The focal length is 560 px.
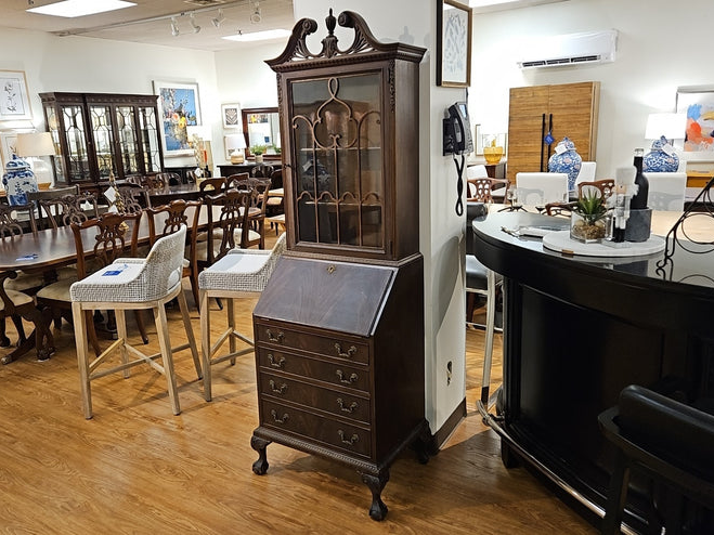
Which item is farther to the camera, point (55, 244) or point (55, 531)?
point (55, 244)

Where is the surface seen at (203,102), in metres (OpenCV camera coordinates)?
(-2.67, -2.87, 9.71)

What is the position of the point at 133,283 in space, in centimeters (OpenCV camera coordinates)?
(-110, 8, 274)

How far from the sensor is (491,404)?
264 cm

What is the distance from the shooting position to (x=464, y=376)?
9.14 ft

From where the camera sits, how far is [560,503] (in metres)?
2.16

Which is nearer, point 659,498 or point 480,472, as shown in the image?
point 659,498

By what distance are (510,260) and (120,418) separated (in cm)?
212

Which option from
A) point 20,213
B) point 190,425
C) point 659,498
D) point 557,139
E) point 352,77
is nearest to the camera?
point 659,498

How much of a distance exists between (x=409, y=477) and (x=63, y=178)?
6.80m

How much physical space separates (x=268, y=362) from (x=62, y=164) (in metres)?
6.35

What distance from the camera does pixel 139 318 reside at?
3936mm

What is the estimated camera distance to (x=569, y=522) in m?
2.06

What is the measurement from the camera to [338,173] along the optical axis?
2.20m

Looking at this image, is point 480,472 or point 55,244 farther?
point 55,244

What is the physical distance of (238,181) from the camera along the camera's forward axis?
6.32 metres

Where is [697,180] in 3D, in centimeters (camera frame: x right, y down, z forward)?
(396, -102, 663)

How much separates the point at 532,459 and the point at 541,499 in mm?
175

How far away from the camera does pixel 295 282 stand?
2.25 m

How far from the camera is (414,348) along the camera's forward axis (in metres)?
2.32

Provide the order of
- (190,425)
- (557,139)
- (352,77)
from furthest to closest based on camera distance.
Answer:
1. (557,139)
2. (190,425)
3. (352,77)

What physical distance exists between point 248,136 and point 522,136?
15.7 ft

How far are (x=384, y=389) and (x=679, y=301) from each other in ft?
3.40
